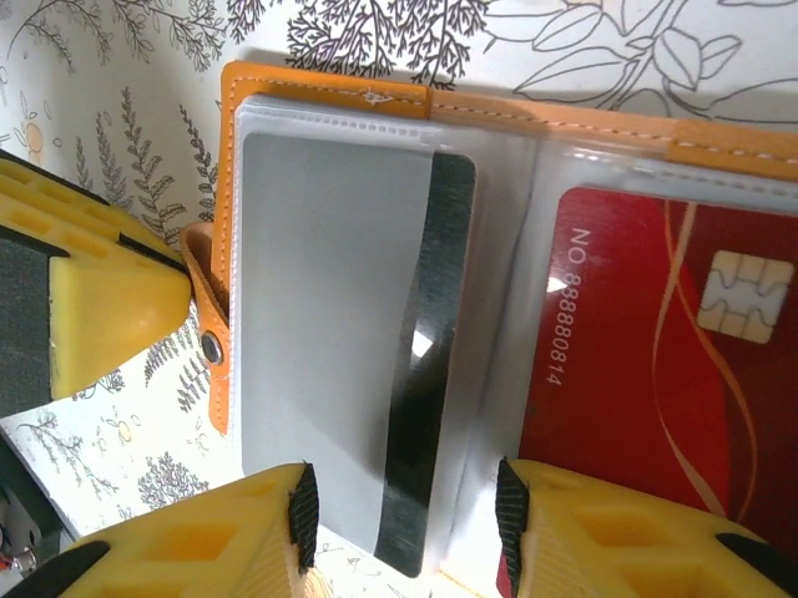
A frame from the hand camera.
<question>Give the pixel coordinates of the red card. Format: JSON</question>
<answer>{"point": [624, 375]}</answer>
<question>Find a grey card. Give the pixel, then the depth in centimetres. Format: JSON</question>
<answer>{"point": [326, 313], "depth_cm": 10.0}</answer>
